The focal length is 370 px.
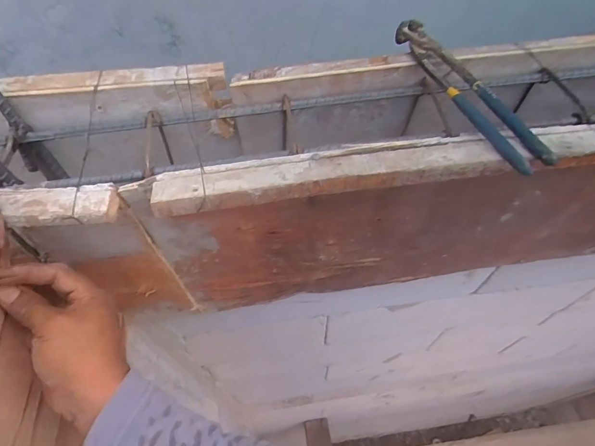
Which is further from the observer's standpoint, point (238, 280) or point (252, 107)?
point (238, 280)

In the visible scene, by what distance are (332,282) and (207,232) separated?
9.18 inches

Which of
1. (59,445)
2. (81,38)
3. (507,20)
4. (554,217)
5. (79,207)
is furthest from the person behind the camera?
(81,38)

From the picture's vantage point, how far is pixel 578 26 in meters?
0.518

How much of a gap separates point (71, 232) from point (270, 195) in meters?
0.215

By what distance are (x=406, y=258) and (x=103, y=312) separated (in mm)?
390

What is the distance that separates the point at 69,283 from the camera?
334mm

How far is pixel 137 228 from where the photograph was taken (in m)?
0.375

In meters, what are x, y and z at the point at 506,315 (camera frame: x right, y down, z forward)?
(0.548, 0.243, 0.961)

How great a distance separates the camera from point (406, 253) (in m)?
0.520

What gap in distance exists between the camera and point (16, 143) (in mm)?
388

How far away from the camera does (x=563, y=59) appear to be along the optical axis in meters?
0.435

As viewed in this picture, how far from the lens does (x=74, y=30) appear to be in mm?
1013

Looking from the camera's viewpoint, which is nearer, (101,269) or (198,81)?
(198,81)

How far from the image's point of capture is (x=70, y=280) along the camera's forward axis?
335 mm

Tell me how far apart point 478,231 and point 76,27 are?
113.2cm

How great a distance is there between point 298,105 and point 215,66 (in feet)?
0.335

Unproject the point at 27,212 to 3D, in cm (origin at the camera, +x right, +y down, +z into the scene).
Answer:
(-22.8, -0.9, 30.9)

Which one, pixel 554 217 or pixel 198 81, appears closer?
pixel 198 81

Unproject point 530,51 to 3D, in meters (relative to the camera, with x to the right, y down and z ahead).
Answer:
(0.258, -0.190, 0.405)

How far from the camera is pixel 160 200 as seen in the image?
315mm

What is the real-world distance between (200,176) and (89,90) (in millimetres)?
174

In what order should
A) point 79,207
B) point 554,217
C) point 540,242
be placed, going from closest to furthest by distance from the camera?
1. point 79,207
2. point 554,217
3. point 540,242
